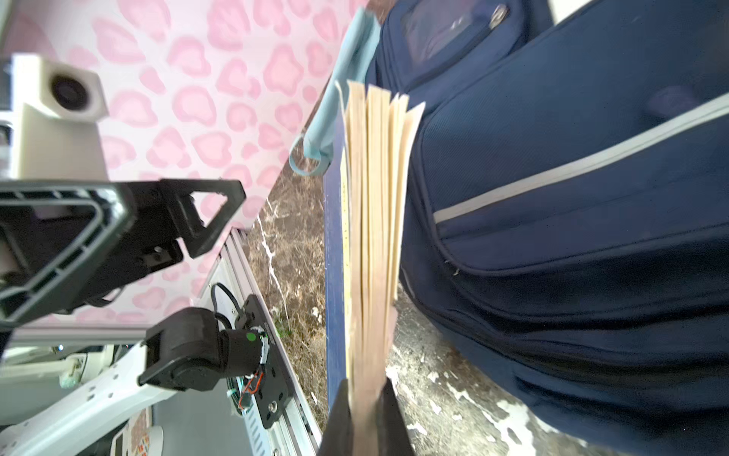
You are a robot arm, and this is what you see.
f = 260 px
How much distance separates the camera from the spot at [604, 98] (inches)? 6.2 inches
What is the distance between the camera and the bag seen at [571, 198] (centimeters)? 15.6 centimeters
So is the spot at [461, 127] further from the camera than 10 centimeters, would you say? yes
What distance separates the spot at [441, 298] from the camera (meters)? 0.212 meters
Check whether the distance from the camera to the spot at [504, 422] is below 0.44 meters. yes
